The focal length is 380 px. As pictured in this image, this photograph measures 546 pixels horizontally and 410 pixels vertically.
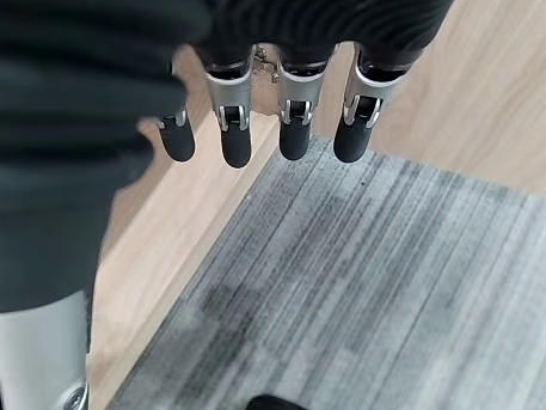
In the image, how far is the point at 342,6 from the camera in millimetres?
81

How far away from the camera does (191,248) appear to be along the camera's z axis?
22.37 inches

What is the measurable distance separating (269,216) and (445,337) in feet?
1.04

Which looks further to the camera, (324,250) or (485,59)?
(324,250)

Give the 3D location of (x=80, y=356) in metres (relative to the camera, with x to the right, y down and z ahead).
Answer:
(-0.036, 0.028, 0.065)

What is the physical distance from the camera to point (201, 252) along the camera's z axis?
59.8 cm

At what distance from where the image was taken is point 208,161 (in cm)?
61.7

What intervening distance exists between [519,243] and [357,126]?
587 millimetres

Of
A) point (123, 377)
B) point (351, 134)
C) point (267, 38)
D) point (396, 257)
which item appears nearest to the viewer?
point (267, 38)

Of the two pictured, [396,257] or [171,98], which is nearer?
[171,98]

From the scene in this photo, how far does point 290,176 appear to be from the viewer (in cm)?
67.4

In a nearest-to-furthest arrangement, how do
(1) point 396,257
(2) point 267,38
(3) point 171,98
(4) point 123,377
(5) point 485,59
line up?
(3) point 171,98 < (2) point 267,38 < (5) point 485,59 < (4) point 123,377 < (1) point 396,257

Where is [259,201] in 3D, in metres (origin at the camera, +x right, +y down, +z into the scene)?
(-0.024, -0.007, 0.656)

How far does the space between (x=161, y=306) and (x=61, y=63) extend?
1.832 feet

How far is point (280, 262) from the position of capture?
2.025 feet

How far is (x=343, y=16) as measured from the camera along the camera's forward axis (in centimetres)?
8.4

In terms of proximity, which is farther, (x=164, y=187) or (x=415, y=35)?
(x=164, y=187)

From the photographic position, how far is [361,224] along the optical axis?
2.106 feet

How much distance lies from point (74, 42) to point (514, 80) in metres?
0.49

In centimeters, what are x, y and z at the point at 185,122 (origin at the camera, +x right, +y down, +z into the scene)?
(-3.6, -3.4, 15.4)

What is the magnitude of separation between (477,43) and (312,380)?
1.500 feet

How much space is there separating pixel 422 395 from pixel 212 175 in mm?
450

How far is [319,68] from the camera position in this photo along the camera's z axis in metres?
0.14
